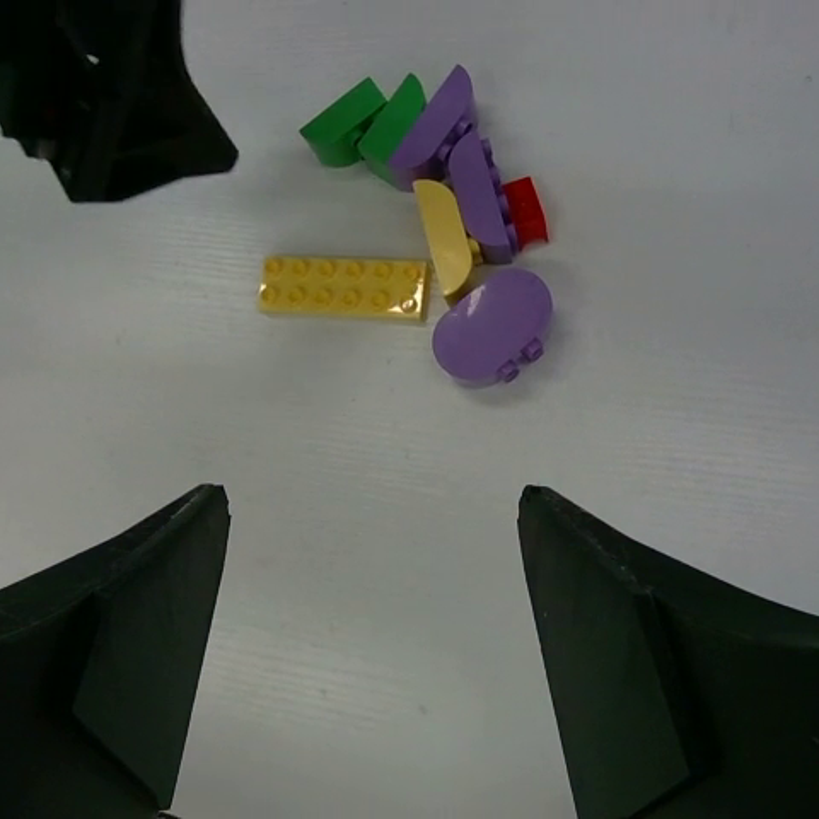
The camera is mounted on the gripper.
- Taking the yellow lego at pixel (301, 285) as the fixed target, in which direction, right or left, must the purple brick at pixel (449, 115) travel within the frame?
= left
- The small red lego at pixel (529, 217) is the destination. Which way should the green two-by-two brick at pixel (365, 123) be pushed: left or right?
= right
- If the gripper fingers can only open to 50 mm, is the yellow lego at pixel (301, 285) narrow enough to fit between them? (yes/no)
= yes
